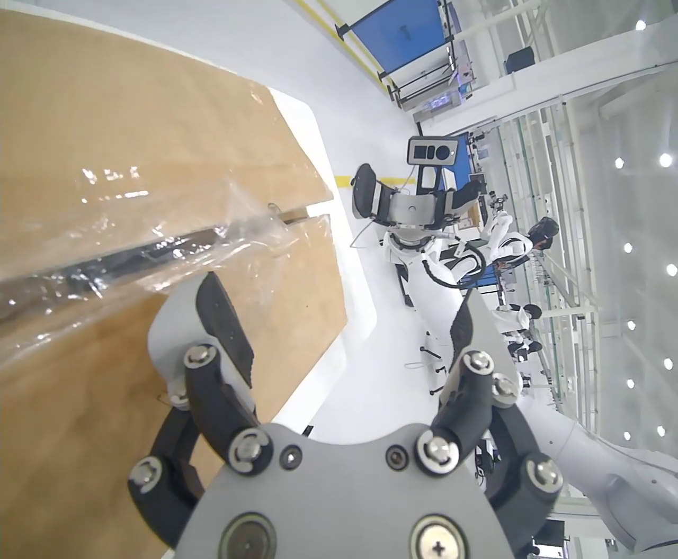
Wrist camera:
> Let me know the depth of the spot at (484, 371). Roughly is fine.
Looks like 8 centimetres.
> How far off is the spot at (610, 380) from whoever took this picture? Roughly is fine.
483 centimetres from the camera.
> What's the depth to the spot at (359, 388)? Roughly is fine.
199 centimetres or so.
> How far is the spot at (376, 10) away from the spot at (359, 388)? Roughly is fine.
That's roughly 350 centimetres.
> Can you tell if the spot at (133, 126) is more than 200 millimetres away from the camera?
no
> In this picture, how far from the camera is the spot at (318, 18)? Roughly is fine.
The depth is 218 centimetres.
